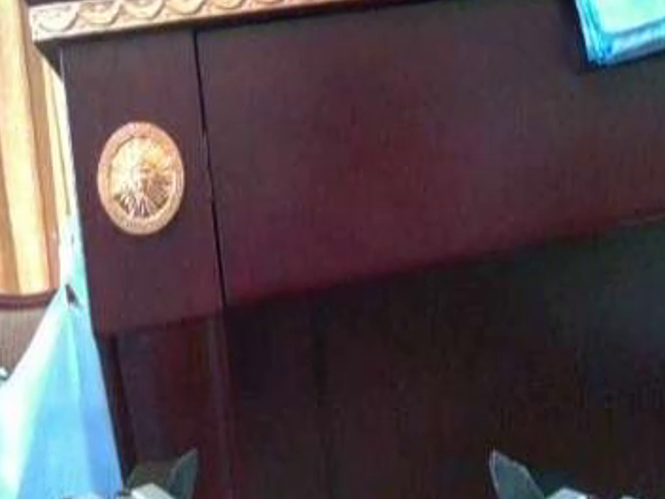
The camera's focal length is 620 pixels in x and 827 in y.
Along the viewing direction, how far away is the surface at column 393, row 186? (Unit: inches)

13.8

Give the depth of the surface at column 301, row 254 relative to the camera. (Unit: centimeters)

33.7

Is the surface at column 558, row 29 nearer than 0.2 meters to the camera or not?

No.

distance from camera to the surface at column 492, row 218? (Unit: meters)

0.365

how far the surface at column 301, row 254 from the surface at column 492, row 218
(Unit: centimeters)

11.5

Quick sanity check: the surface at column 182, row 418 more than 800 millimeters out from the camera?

No.

